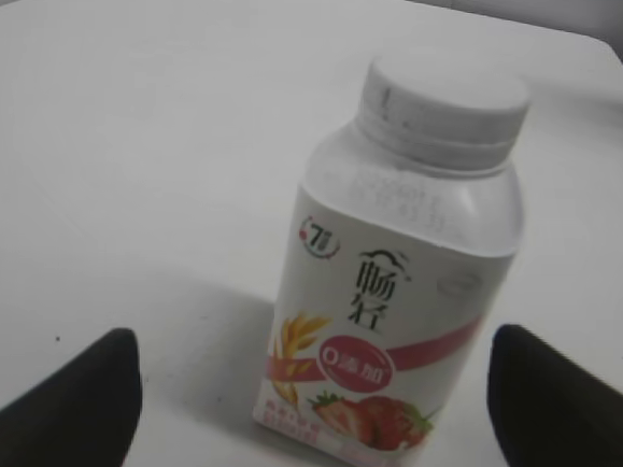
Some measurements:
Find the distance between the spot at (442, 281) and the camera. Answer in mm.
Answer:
Around 144 mm.
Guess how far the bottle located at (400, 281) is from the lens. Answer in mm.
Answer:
Maybe 147 mm.
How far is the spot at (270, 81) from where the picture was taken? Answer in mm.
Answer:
Somewhere near 423 mm.
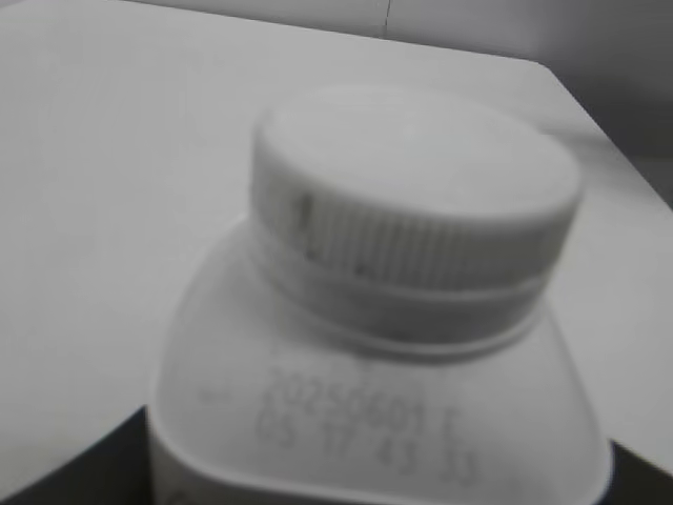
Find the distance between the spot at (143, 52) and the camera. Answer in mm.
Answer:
Around 466 mm.
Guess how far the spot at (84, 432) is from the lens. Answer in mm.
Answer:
Maybe 166 mm.
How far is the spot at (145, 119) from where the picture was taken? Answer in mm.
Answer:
Somewhere near 356 mm.
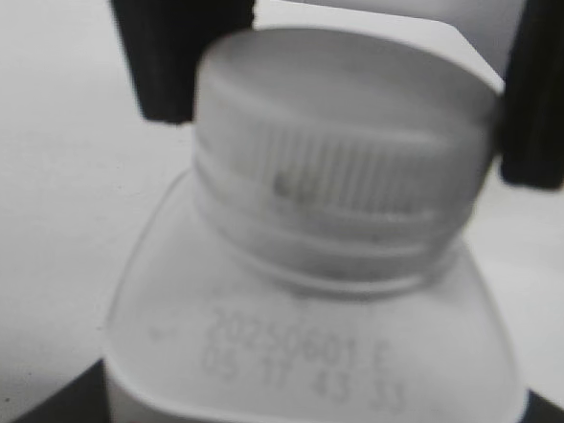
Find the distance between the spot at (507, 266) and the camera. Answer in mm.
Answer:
Around 238 mm.
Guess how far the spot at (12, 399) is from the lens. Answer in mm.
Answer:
Maybe 155 mm.
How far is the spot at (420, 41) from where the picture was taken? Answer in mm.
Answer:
Somewhere near 519 mm.
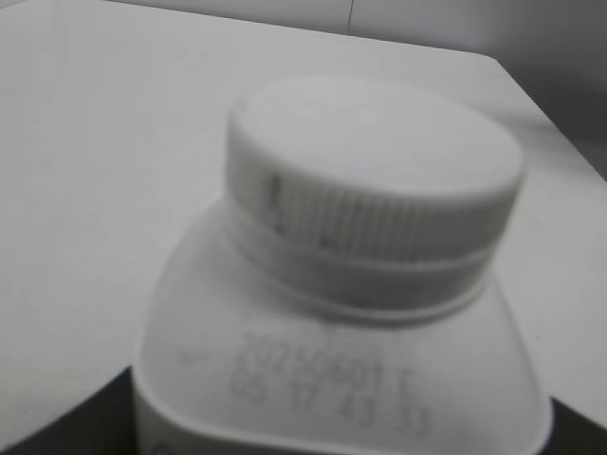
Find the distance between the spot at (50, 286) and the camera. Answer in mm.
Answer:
Around 202 mm.
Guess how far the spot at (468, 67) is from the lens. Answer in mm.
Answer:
Maybe 544 mm.
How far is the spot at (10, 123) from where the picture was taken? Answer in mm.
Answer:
Somewhere near 314 mm.
